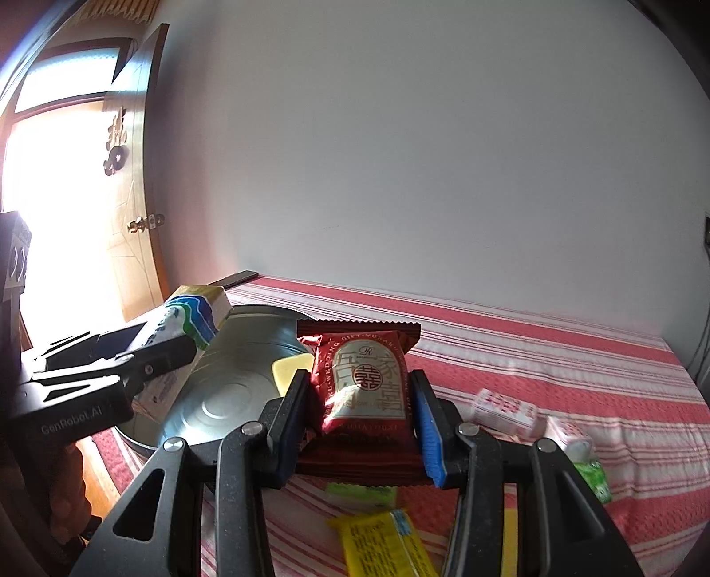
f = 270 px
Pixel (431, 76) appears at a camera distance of 0.372 meters.
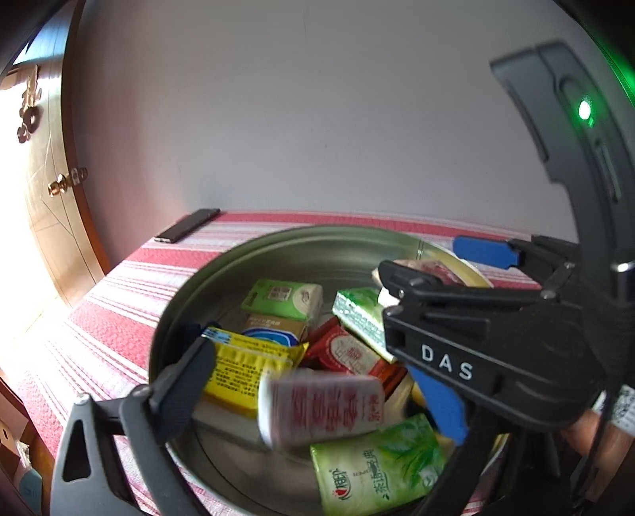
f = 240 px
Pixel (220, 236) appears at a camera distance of 0.388 meters.
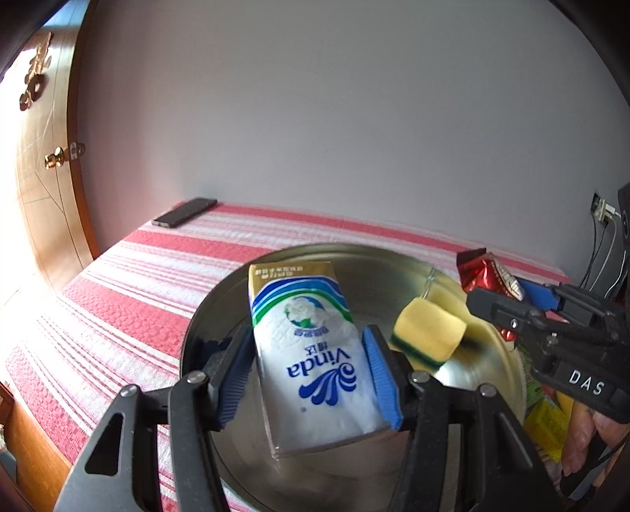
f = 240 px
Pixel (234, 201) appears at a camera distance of 0.510 meters.
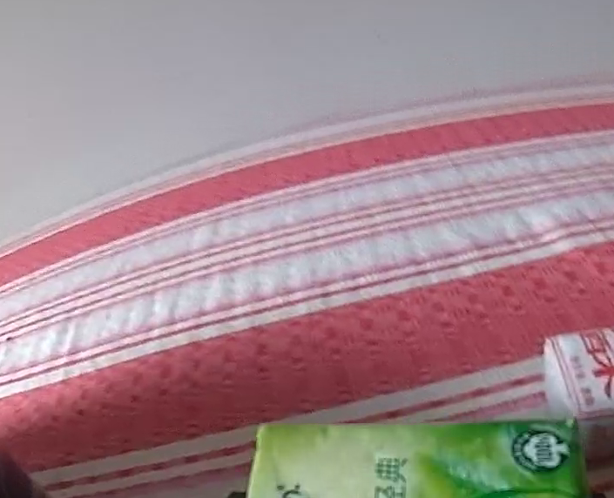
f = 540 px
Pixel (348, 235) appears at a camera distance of 0.233 meters.
